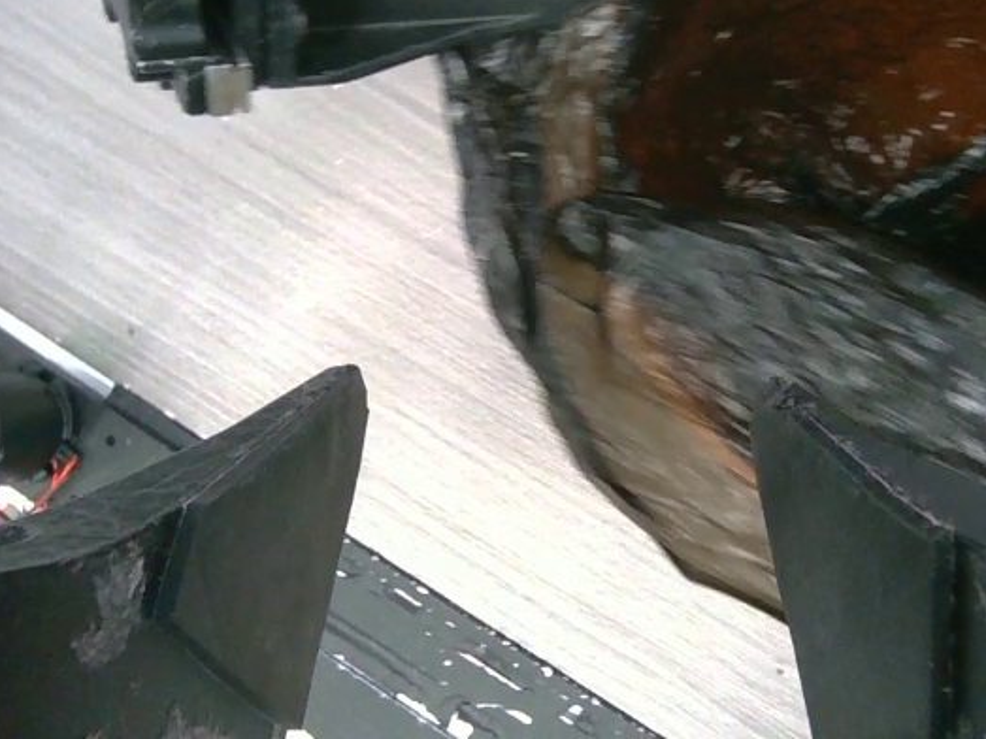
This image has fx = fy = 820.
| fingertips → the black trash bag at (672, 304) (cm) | 4.9 |
